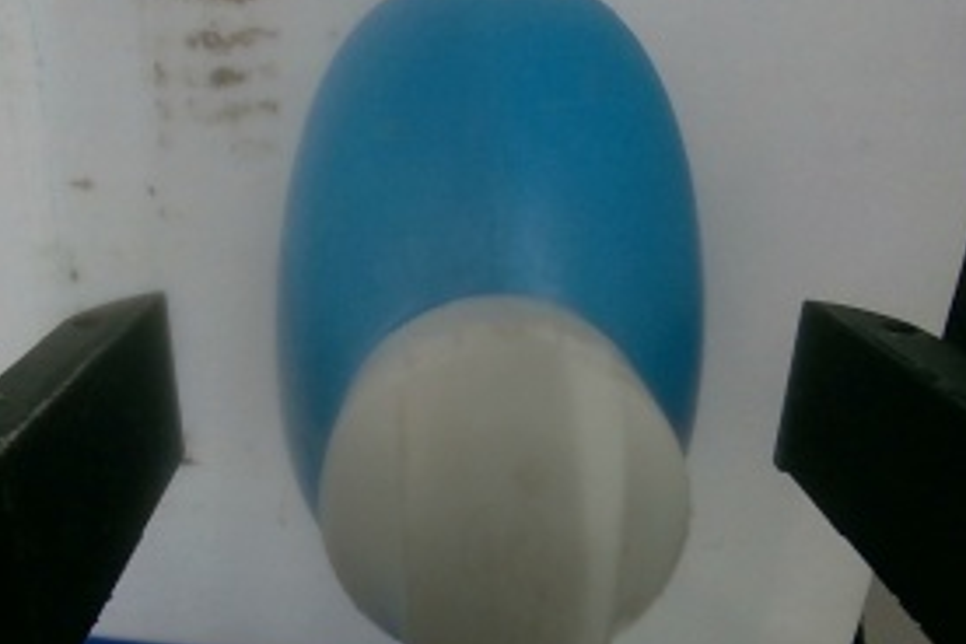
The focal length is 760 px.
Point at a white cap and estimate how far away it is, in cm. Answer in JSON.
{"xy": [509, 495], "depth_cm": 5.8}
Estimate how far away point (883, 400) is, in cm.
8.1
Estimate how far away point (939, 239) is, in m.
0.241
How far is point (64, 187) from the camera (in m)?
0.249
